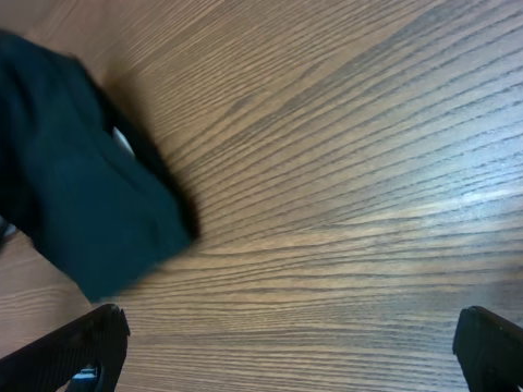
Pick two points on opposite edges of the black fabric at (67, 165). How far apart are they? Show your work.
True size ≈ 15.1 cm
Edges: (17, 225), (115, 110)
Size in pixels = √((115 - 17)² + (225 - 110)²) = 151 px
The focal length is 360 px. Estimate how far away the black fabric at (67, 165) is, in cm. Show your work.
Depth = focal length · true size / size in pixels = 360 · 15.1 / 151 = 36.0 cm
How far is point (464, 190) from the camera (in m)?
0.210
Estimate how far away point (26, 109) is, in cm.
33.3
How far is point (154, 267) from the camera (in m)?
0.328
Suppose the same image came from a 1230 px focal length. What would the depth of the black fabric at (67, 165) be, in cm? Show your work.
Depth = focal length · true size / size in pixels = 1230 · 15.1 / 151 = 123.0 cm
